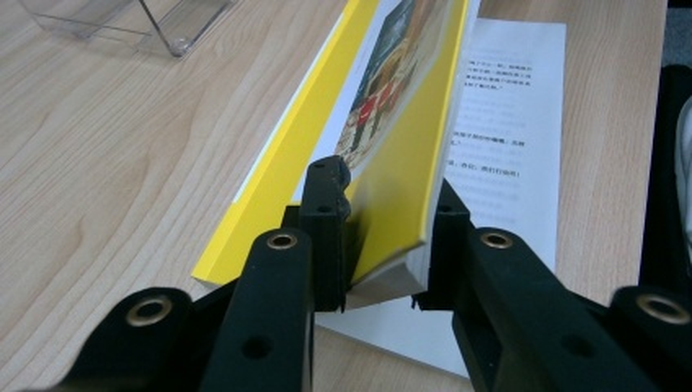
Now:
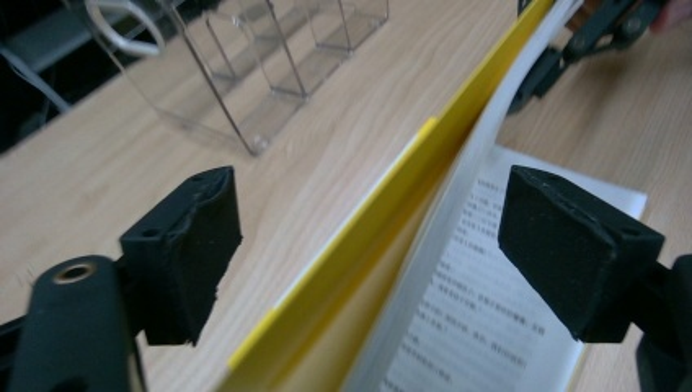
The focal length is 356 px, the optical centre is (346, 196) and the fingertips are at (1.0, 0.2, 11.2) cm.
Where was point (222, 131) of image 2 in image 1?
[139, 32]
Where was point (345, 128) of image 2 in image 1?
[281, 23]
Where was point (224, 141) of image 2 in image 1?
[134, 48]
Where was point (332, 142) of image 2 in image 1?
[268, 38]
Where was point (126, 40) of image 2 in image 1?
out of view
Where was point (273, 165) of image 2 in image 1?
[201, 66]
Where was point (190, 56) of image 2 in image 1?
out of view
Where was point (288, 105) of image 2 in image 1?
[211, 6]
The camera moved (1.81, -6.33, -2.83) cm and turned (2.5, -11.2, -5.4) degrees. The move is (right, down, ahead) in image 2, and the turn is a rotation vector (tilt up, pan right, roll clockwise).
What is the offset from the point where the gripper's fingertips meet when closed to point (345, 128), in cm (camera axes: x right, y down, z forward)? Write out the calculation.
Same point in image 1: (281, 23)
Lens distortion: small
Corrected for the turn = (281, 23) rotated by (-2.5, 11.2, 5.4) degrees = (367, 42)
Disparity in y = 42 - 128 = -86 px
Pixels from centre = 42 - 196 = -154 px
Depth = (focal length * move down - pixels from centre * move ahead) / disparity = (356 * (-6.33) - (-154) * (-2.83)) / (-86) = (-2253.48 - 435.82) / (-86) = -2689.3 / (-86) = 31.3 cm
Right of the camera = (x - centre x) * depth / focal length = (345 - 346) * 31.3 / 356 = -0.1 cm
Down from the camera = (y - centre y) * depth / focal length = (128 - 196) * 31.3 / 356 = -6.0 cm
From the fingertips = (right, down, depth) - fingertips = (-0.1, -6.0, 31.3) - (1.0, 0.2, 11.2) = (-1.1, -6.2, 20.1) cm
Between the fingers? no
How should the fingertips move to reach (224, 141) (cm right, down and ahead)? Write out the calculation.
Same point in image 1: (134, 48)
Lens distortion: small
Corrected for the turn = (134, 48) rotated by (-2.5, 11.2, 5.4) degrees = (234, 63)
Disparity in y = 63 - 141 = -78 px
Pixels from centre = 63 - 196 = -133 px
Depth = (focal length * move down - pixels from centre * move ahead) / disparity = (356 * (-6.33) - (-133) * (-2.83)) / (-78) = (-2253.48 - 376.39) / (-78) = -2629.87 / (-78) = 33.7 cm
Right of the camera = (x - centre x) * depth / focal length = (224 - 346) * 33.7 / 356 = -11.5 cm
Down from the camera = (y - centre y) * depth / focal length = (141 - 196) * 33.7 / 356 = -5.2 cm
From the fingertips = (right, down, depth) - fingertips = (-11.5, -5.2, 33.7) - (1.0, 0.2, 11.2) = (-12.5, -5.4, 22.5) cm
Between the fingers? no
